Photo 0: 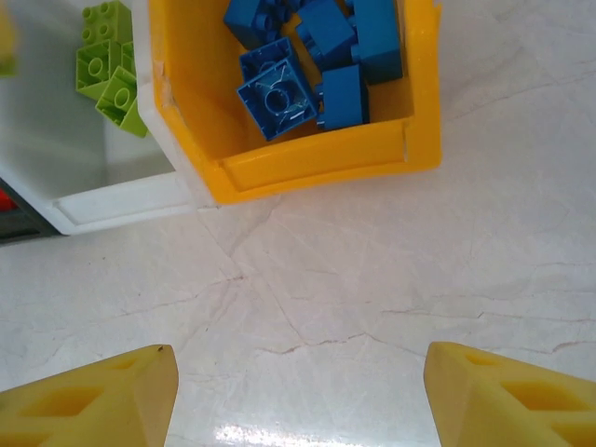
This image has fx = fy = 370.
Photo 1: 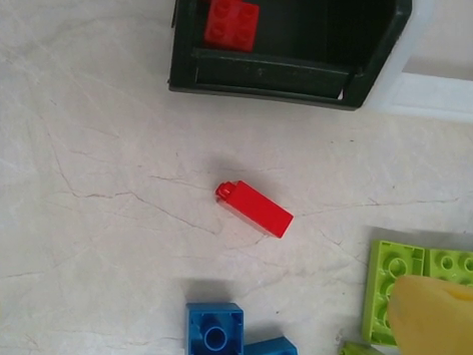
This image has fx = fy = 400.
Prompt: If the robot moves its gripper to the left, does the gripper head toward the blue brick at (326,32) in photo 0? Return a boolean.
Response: False

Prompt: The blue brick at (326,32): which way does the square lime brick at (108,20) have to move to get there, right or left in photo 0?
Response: Right.

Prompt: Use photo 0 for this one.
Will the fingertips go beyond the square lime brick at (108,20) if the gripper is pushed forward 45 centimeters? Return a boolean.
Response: True

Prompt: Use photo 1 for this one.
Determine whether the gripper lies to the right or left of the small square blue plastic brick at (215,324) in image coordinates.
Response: Left.

